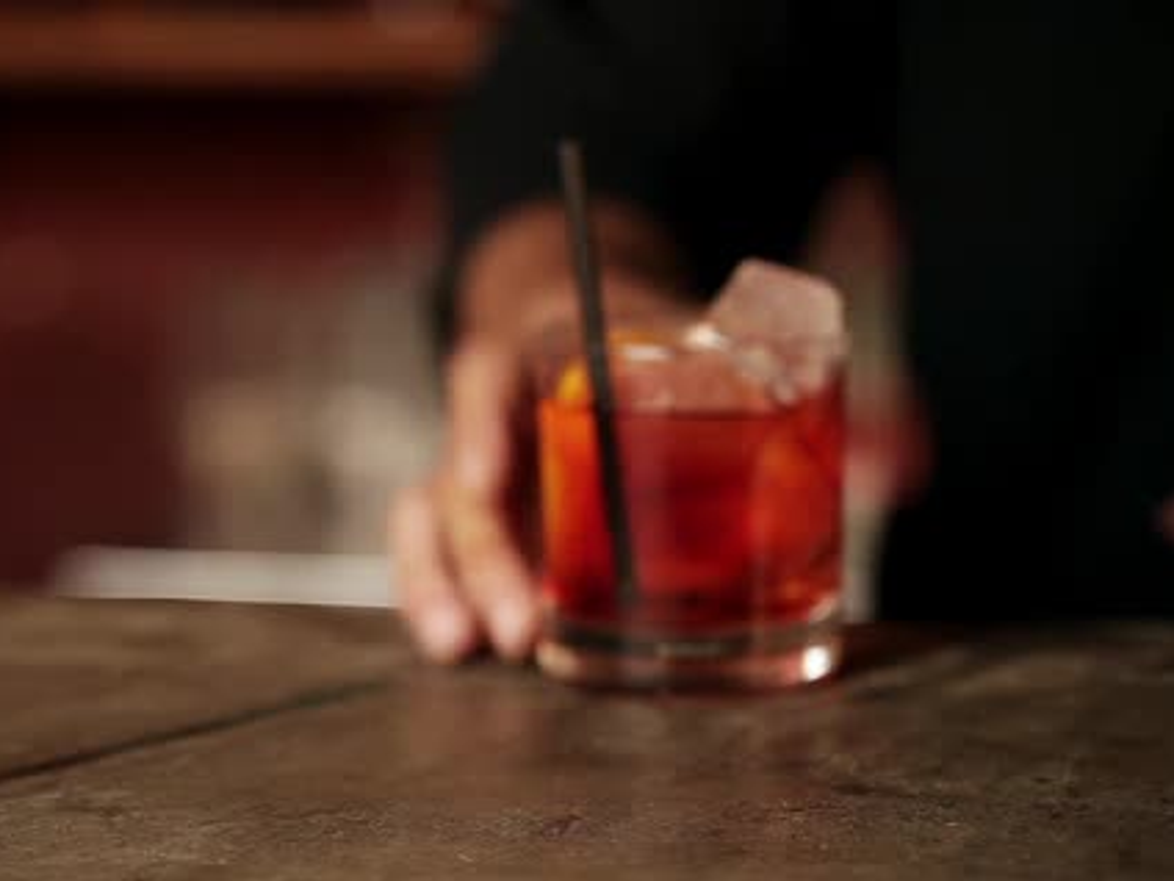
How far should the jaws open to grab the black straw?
That'd be about 5 mm.
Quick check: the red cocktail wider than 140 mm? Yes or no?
No.
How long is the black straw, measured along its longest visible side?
It's 130 mm long.
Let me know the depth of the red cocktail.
Its depth is about 830 mm.
